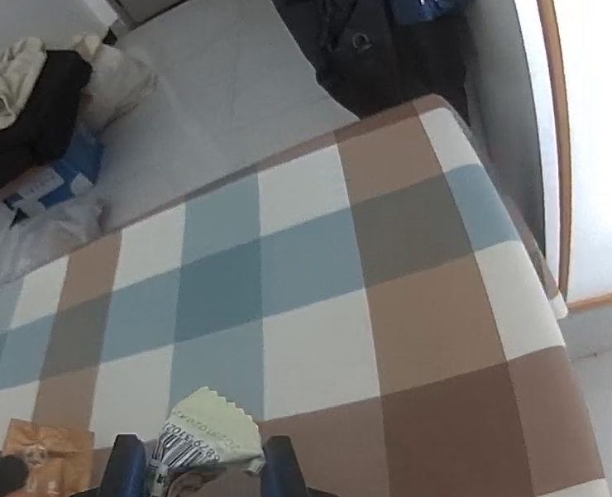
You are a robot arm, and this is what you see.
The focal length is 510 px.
Is the surface at column 116, row 89 less than 2400 mm from the camera? Return JSON.

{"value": true}

between the surface at column 264, row 184 and the surface at column 447, row 229 which is further from camera
Return JSON.

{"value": "surface at column 264, row 184"}

need distance the surface at column 452, row 328 to the surface at column 116, row 89
[mm] Return JSON.

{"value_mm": 1571}

What's the straight distance from the surface at column 236, row 491 over to the surface at column 264, row 184? [mm] Return JSON.

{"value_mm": 211}

